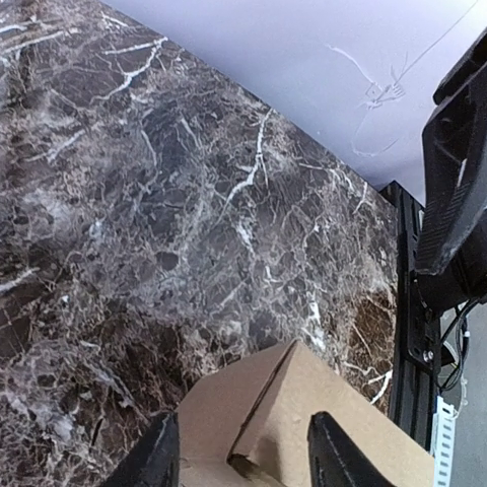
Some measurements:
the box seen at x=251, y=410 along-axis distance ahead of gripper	1.6 cm
